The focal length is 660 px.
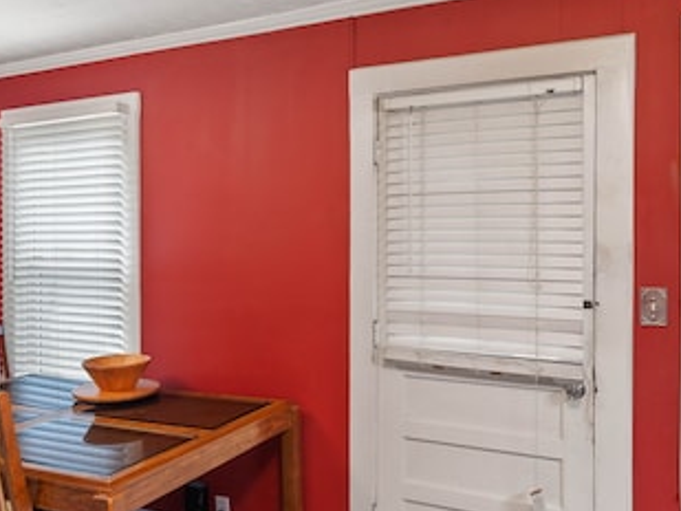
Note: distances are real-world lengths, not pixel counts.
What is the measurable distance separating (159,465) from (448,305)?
1.25m

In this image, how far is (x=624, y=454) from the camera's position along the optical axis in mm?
2321

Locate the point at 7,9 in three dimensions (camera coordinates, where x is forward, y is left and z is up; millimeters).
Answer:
(2853, 1441, 1062)

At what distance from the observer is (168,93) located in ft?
10.7

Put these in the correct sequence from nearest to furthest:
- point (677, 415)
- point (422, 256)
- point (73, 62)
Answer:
point (677, 415) → point (422, 256) → point (73, 62)

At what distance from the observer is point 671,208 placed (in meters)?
2.26

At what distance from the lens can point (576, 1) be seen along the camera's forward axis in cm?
241

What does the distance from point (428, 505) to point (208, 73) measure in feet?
7.15

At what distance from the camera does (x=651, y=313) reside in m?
2.29

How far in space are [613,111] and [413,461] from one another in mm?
1564

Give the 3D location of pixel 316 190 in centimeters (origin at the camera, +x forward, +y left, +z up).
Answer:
(288, 11, 28)

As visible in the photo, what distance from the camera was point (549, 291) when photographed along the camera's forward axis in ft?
8.07

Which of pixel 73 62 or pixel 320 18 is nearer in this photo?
pixel 320 18

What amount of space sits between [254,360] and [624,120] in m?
1.84

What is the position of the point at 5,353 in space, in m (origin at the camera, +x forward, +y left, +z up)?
(3.69, 1.88, -0.55)

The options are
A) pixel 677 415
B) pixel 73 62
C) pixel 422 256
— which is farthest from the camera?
pixel 73 62

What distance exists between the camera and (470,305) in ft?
8.57

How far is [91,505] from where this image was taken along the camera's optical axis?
6.23 ft

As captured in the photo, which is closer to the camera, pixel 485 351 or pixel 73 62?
pixel 485 351

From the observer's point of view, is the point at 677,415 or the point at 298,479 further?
the point at 298,479

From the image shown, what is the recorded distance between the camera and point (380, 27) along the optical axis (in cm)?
275

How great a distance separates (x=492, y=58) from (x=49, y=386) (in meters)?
2.55

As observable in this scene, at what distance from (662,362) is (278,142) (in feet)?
5.87
